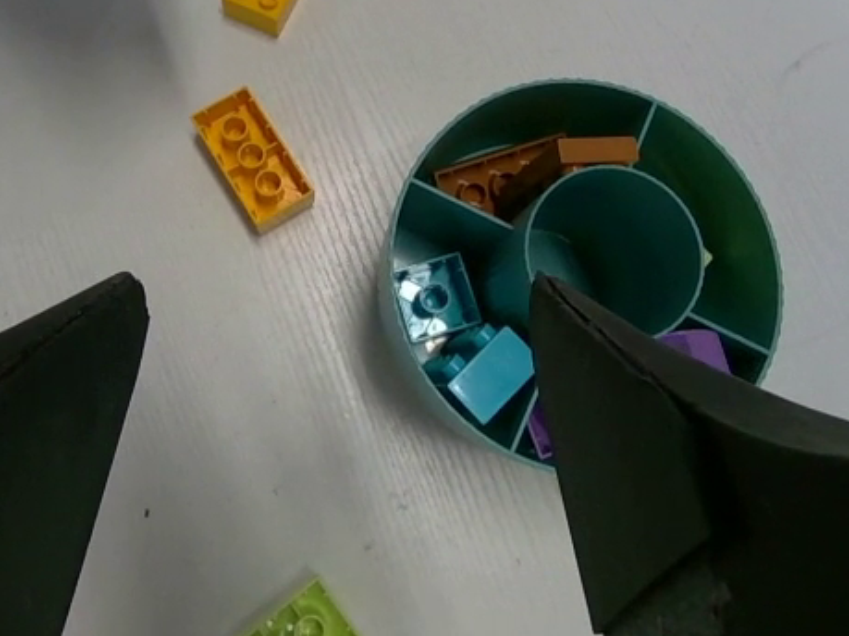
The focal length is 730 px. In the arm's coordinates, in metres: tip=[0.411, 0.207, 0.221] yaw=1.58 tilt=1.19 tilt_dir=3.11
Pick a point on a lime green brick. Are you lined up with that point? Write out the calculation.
Lime green brick: at (311, 618)
Spot straight below the gripper: (312, 375)
Gap right in the picture ≈ 0.002 m
Gap up in the picture ≈ -0.100 m
Picture right, in the arm's axes = (cos(yaw), sin(yaw)) = (cos(1.58), sin(1.58)) = (-0.009, 1.000)
Picture up, in the arm's axes = (-sin(yaw), cos(yaw)) = (-1.000, -0.009)
Move = gap right × picture right + gap up × picture up = 0.002 × (-0.009, 1.000) + (-0.100) × (-1.000, -0.009) = (0.100, 0.003) m
Target = tip + move = (0.411, 0.207) + (0.100, 0.003) = (0.511, 0.210) m
Distance to move = √(0.100² + 0.003²) = 0.100 m
Lined up (within 0.02 m)? 0.100 ≥ 0.02, so no
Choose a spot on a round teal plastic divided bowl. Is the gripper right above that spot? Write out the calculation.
Round teal plastic divided bowl: at (664, 237)
Spot straight below the gripper: (312, 375)
Gap right in the picture ≈ 0.123 m
Gap up in the picture ≈ 0.042 m
Picture right, in the arm's axes = (cos(yaw), sin(yaw)) = (cos(1.58), sin(1.58)) = (-0.009, 1.000)
Picture up, in the arm's axes = (-sin(yaw), cos(yaw)) = (-1.000, -0.009)
Move = gap right × picture right + gap up × picture up = 0.123 × (-0.009, 1.000) + 0.042 × (-1.000, -0.009) = (-0.043, 0.123) m
Target = tip + move = (0.411, 0.207) + (-0.043, 0.123) = (0.368, 0.330) m
Distance to move = √((-0.043)² + 0.123²) = 0.130 m
Lined up (within 0.02 m)? 0.130 ≥ 0.02, so no
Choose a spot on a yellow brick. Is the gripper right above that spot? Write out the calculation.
Yellow brick: at (269, 183)
Spot straight below the gripper: (312, 375)
Gap right in the picture ≈ -0.024 m
Gap up in the picture ≈ 0.089 m
Picture right, in the arm's axes = (cos(yaw), sin(yaw)) = (cos(1.58), sin(1.58)) = (-0.009, 1.000)
Picture up, in the arm's axes = (-sin(yaw), cos(yaw)) = (-1.000, -0.009)
Move = gap right × picture right + gap up × picture up = -0.024 × (-0.009, 1.000) + 0.089 × (-1.000, -0.009) = (-0.089, -0.025) m
Target = tip + move = (0.411, 0.207) + (-0.089, -0.025) = (0.322, 0.182) m
Distance to move = √((-0.089)² + (-0.025)²) = 0.092 m
Lined up (within 0.02 m)? 0.092 ≥ 0.02, so no
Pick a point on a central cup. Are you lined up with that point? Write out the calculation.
Central cup: at (607, 230)
Spot straight below the gripper: (312, 375)
Gap right in the picture ≈ 0.118 m
Gap up in the picture ≈ 0.054 m
Picture right, in the arm's axes = (cos(yaw), sin(yaw)) = (cos(1.58), sin(1.58)) = (-0.009, 1.000)
Picture up, in the arm's axes = (-sin(yaw), cos(yaw)) = (-1.000, -0.009)
Move = gap right × picture right + gap up × picture up = 0.118 × (-0.009, 1.000) + 0.054 × (-1.000, -0.009) = (-0.055, 0.118) m
Target = tip + move = (0.411, 0.207) + (-0.055, 0.118) = (0.356, 0.325) m
Distance to move = √((-0.055)² + 0.118²) = 0.130 m
Lined up (within 0.02 m)? 0.130 ≥ 0.02, so no
